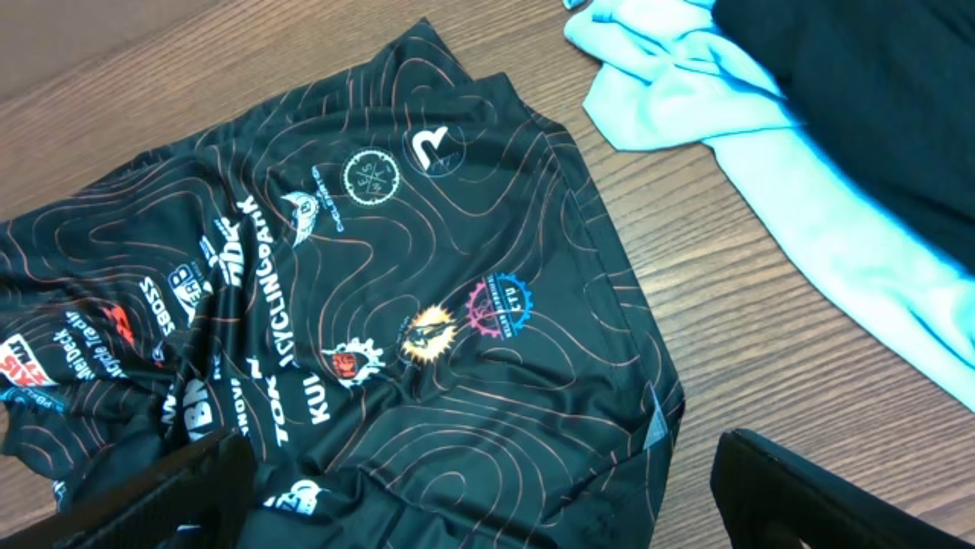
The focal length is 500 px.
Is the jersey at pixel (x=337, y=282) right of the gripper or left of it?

left

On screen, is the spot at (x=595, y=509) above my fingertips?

no

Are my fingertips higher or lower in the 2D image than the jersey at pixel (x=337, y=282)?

lower

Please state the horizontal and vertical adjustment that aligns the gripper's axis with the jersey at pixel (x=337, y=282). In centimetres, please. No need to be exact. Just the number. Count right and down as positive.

(-10, 8)

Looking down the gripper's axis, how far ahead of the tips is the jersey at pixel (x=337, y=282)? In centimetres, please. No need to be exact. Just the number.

24

